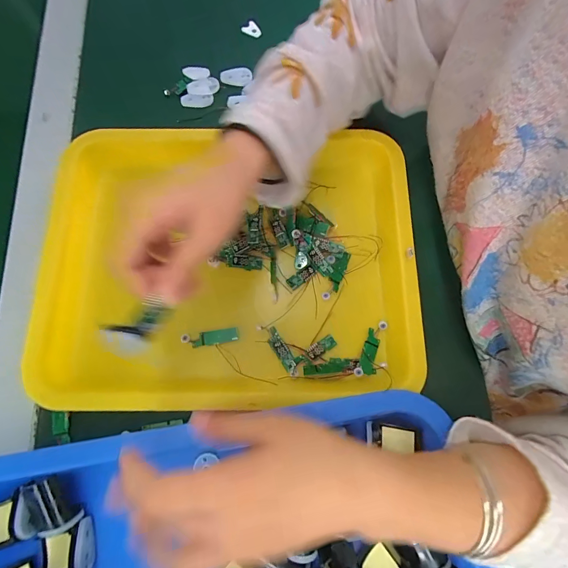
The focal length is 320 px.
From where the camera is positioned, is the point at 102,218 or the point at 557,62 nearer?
the point at 557,62

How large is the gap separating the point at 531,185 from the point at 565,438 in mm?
182

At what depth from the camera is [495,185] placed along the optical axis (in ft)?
0.704

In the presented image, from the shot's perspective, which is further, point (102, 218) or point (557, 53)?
point (102, 218)

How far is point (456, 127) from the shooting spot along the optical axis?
26.4 cm

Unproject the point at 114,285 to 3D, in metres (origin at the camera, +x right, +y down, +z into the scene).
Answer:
(-0.170, 0.002, 0.323)

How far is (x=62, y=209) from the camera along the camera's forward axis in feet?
1.005

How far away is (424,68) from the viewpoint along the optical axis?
0.822 feet

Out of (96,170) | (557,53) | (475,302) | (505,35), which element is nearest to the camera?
(557,53)

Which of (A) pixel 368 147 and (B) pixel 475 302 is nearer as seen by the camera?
(B) pixel 475 302

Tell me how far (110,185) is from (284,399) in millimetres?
264

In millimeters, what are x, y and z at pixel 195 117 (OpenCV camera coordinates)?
(-99, -186, 364)

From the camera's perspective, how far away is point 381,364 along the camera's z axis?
0.936 feet

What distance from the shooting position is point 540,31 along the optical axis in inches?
6.69

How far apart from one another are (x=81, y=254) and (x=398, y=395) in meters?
0.314

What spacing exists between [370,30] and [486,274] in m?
0.208

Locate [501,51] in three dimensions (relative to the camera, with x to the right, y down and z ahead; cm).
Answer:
(13.6, -14.5, 20.4)

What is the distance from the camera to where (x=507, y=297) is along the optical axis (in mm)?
235

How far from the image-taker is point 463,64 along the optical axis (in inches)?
8.93

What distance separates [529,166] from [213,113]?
0.302m

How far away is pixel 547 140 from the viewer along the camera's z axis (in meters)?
0.191

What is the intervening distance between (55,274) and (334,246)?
260 millimetres

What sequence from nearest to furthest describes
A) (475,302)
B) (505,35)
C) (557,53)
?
(557,53) < (505,35) < (475,302)
